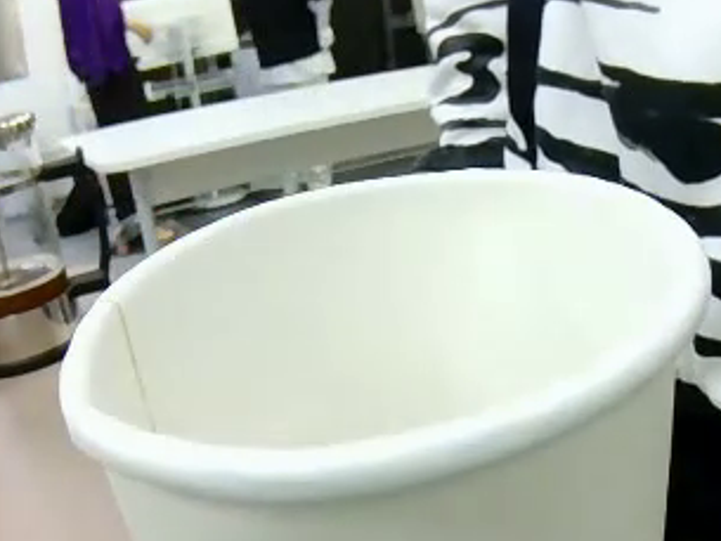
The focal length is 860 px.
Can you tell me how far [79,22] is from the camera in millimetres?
3810

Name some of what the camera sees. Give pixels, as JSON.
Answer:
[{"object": "cup", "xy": [403, 506]}]

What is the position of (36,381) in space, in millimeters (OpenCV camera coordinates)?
(-218, 71, 549)

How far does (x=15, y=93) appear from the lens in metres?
5.877

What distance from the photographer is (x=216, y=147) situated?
4.833 feet

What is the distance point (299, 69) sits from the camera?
13.943 ft

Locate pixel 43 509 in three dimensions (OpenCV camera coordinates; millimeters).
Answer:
(-155, 113, 389)

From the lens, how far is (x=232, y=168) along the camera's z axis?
1.513 metres

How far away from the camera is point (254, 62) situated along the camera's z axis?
4456 millimetres

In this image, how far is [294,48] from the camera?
4193 millimetres

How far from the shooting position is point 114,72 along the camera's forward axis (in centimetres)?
390.8
